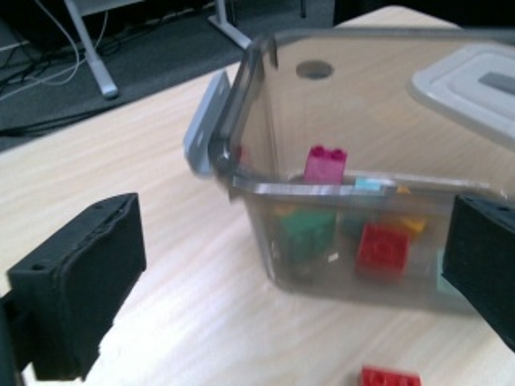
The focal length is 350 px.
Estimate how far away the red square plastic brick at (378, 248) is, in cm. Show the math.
Physical size ≈ 2.3 cm
Opposite edges: (361, 246), (405, 253)
Size in the image = √((405 − 361)² + (253 − 246)²) = 45 px
Distance = focal length × physical size ÷ size in the image = 350 × 2.3 ÷ 45 = 17.9 cm
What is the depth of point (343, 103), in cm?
27.9
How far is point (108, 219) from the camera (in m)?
0.080
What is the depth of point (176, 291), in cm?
25.9
